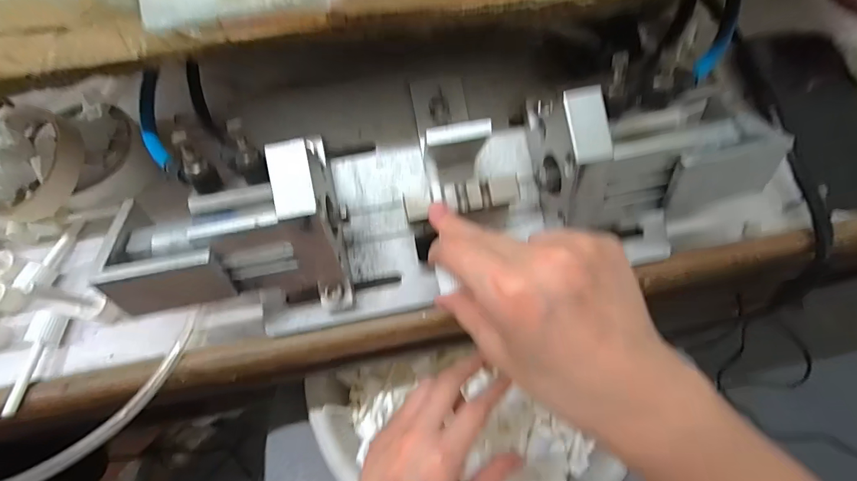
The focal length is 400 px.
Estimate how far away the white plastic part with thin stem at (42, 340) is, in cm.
26.7
